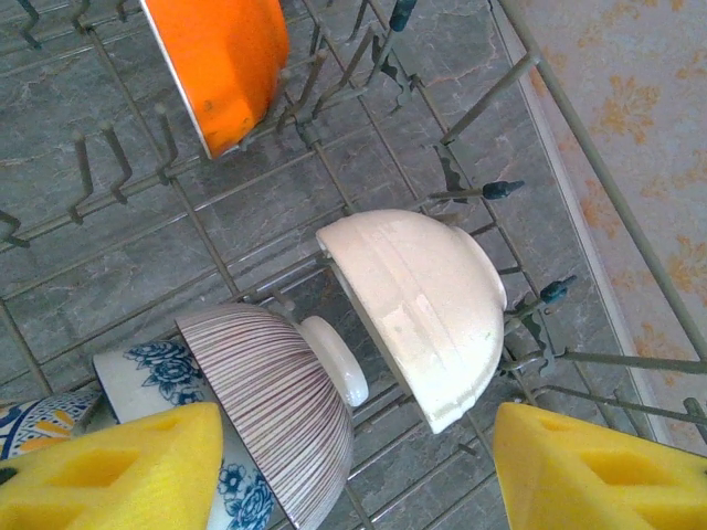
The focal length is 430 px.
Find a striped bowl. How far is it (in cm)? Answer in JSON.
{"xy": [277, 387], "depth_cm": 15.9}
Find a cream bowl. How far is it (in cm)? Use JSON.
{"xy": [425, 310], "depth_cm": 17.0}
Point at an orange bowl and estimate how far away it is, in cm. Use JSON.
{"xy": [222, 56], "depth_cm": 17.7}
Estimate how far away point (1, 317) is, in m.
0.23
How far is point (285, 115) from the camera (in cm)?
26.6
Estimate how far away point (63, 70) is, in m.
0.29
